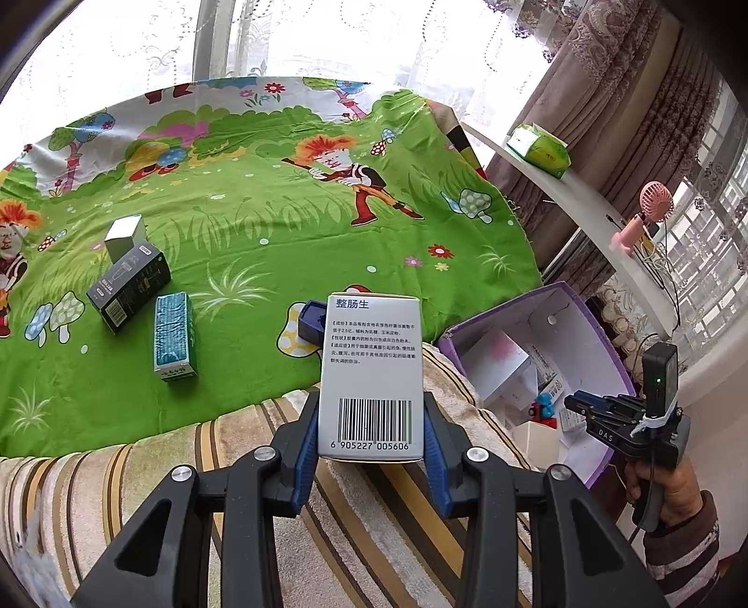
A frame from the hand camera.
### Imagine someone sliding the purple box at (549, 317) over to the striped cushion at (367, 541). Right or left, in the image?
left

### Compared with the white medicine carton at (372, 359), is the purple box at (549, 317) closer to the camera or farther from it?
farther

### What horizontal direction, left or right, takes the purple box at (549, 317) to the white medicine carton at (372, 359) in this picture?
left

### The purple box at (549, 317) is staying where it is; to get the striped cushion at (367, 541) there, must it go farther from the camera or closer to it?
farther

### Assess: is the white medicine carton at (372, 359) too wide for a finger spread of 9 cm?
no

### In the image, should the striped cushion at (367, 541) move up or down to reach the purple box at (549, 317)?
up

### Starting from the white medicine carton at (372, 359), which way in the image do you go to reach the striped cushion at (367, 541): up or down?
down

